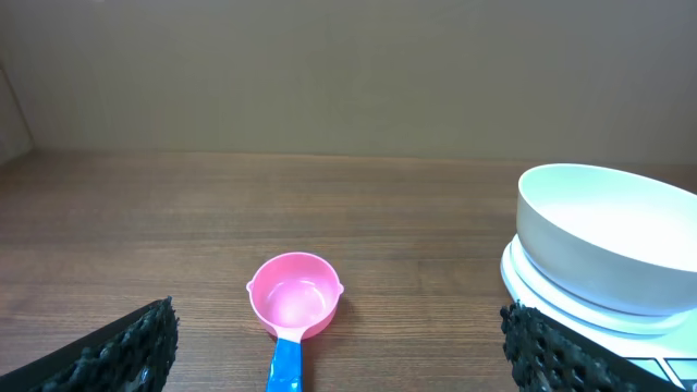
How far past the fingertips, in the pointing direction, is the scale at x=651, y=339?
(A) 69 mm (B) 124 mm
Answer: B
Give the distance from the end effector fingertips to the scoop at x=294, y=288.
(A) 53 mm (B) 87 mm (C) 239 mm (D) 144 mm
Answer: C
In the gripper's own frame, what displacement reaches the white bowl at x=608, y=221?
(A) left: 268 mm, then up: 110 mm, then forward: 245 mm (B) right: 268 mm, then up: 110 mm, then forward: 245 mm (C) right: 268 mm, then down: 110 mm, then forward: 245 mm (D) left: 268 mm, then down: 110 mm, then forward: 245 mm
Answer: C
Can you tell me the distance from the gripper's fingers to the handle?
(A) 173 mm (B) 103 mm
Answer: A
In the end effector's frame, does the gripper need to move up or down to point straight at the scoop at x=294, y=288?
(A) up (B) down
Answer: B
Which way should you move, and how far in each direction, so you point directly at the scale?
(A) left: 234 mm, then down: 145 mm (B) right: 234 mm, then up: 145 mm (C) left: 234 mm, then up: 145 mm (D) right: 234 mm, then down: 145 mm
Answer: D
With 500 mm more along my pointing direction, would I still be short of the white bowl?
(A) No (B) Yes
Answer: A
